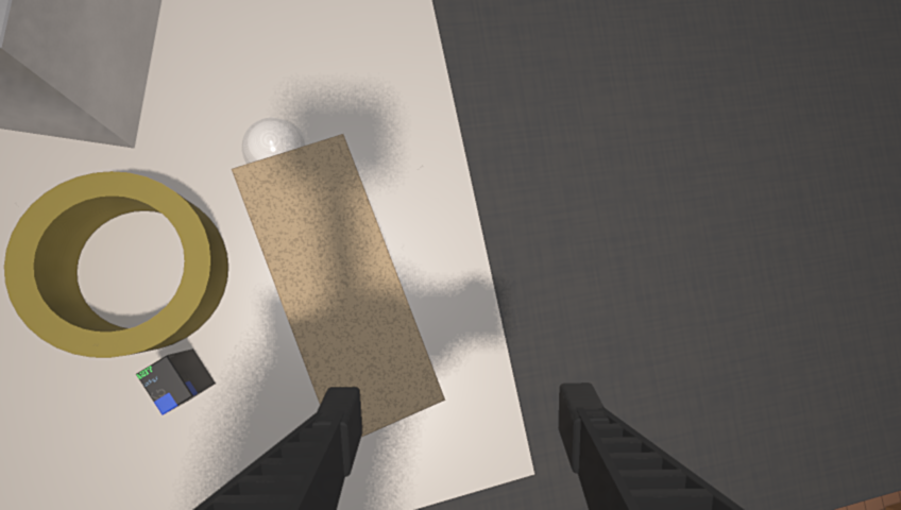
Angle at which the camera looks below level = 78 degrees
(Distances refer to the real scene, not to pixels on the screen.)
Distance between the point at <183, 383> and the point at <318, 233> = 113 mm
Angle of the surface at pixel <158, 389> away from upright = 90 degrees
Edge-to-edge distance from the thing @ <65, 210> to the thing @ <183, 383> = 8 mm
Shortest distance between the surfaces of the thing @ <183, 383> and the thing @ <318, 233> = 64 mm
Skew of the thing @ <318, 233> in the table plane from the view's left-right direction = 68 degrees
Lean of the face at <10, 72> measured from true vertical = 0 degrees
